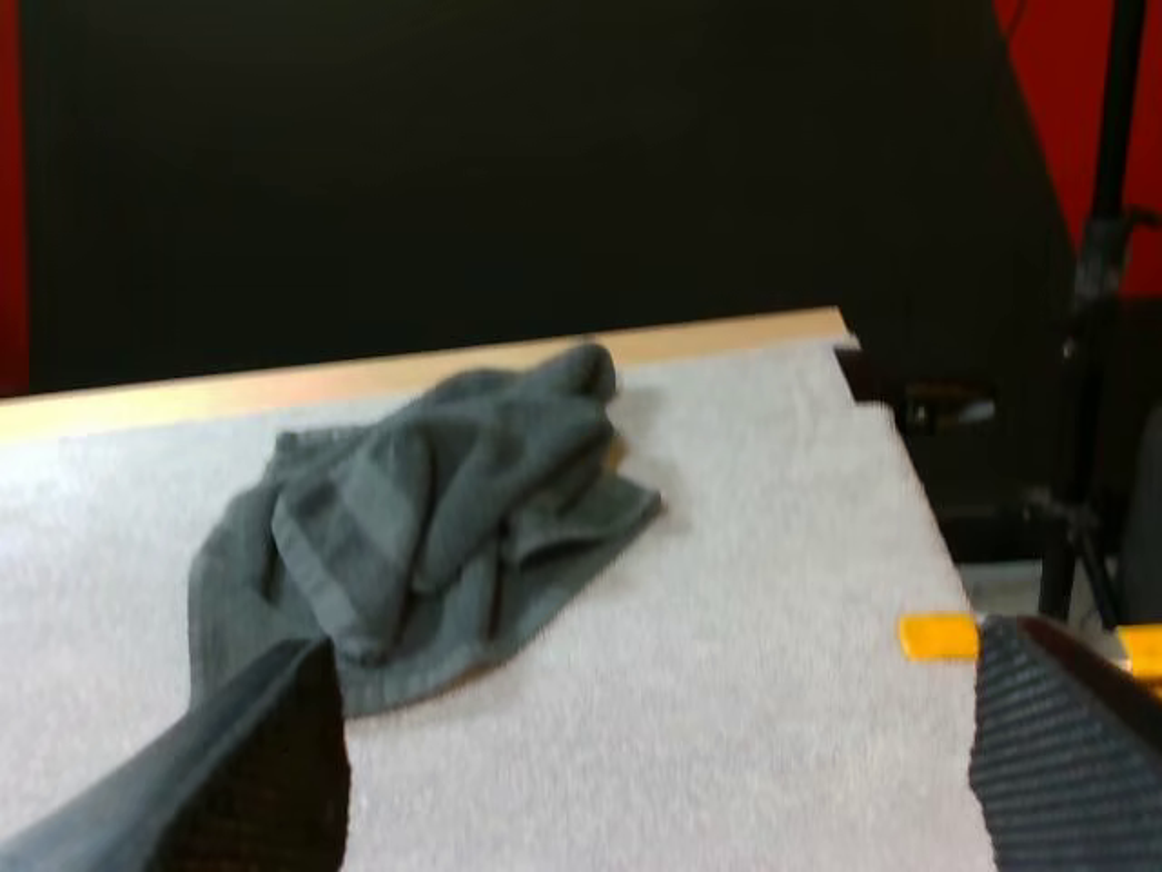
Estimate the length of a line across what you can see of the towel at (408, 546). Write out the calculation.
Physical size ≈ 23.5 cm
Endpoints: (190, 621), (616, 476)
Size in the image = sqrt((616 - 190)^2 + (621 - 476)^2) = 450 px
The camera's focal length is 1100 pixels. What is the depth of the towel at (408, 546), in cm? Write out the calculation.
Depth = focal length * physical size / size in the image = 1100 * 23.5 / 450 = 57.4 cm
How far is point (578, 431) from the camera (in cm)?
61.4
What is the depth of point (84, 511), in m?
0.69
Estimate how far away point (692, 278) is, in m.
1.24
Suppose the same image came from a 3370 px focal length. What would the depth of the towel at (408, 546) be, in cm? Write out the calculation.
Depth = focal length * physical size / size in the image = 3370 * 23.5 / 450 = 176.0 cm
